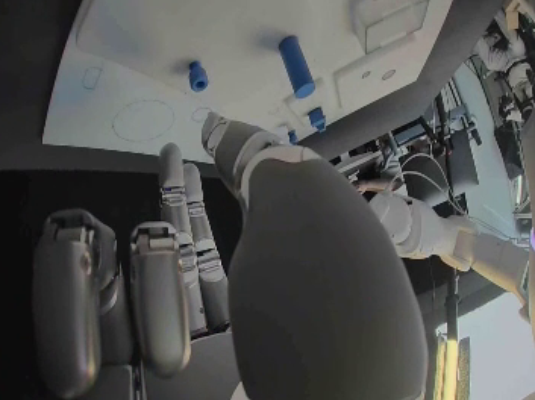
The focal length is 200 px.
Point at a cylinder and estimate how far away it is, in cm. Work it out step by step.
Location: (294, 59)
Edge pixels: (288, 38), (307, 96)
Span in the image = sqrt((307 - 288)**2 + (96 - 38)**2) = 61 px
True span ~ 4.3 cm
Distance from the camera = focal length * true span / span in the image = 200 * 4.3 / 61 = 14.1 cm
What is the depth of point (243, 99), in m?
0.21
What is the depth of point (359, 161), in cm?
156.8
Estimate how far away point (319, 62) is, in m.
0.19
